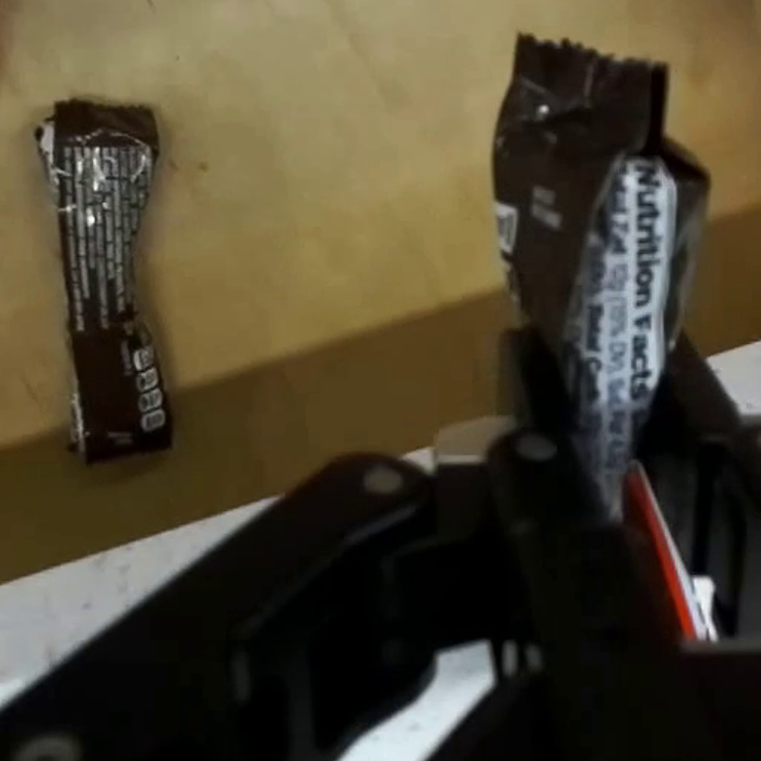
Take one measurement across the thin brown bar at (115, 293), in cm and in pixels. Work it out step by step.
Physical span ≈ 11.8 cm
Edge pixels: (93, 102), (135, 453)
Span in the image = √((135 - 93)² + (453 - 102)²) = 354 px
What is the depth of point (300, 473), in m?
0.40
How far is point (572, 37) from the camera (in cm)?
34.5
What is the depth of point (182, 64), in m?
0.33
